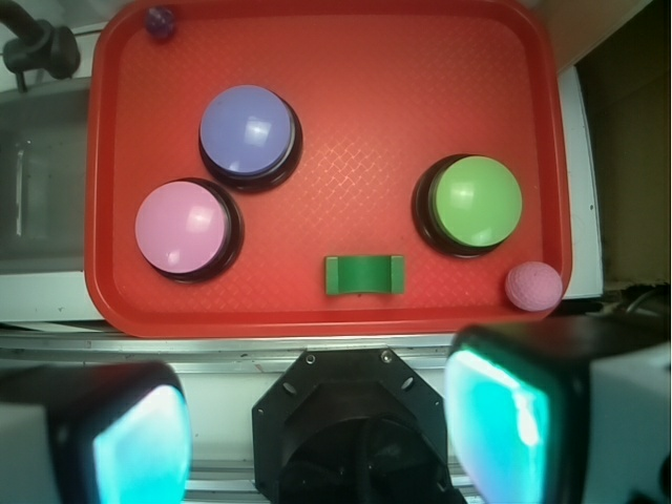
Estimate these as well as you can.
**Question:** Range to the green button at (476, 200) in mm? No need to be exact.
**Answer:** about 266 millimeters

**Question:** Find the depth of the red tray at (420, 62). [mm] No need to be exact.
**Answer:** about 303 millimeters

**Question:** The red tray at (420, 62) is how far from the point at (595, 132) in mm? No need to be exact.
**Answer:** about 177 millimeters

